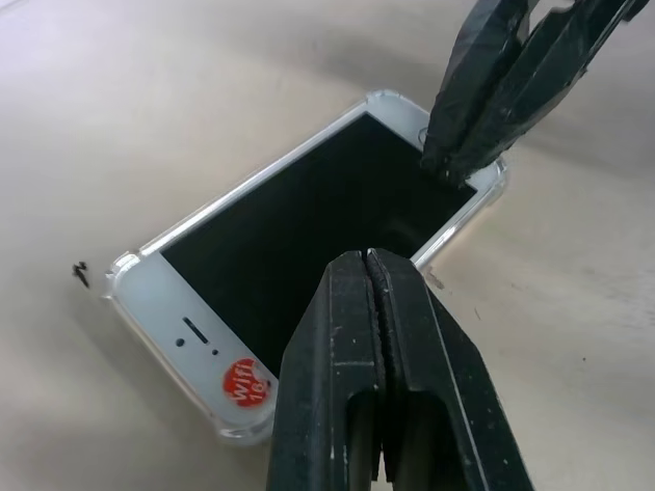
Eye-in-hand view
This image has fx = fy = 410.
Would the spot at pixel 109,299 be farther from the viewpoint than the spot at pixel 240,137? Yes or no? no
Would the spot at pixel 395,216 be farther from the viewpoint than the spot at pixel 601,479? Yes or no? yes
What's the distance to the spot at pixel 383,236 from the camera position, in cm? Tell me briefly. In camera coordinates, the spot at pixel 383,236 has a depth of 12.8 centimeters.
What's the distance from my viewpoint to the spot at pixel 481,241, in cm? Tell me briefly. The camera sees the spot at pixel 481,241 at a depth of 12.9 centimeters.
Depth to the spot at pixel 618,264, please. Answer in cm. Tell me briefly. The distance from the camera to the spot at pixel 618,264 is 12.9 centimeters.
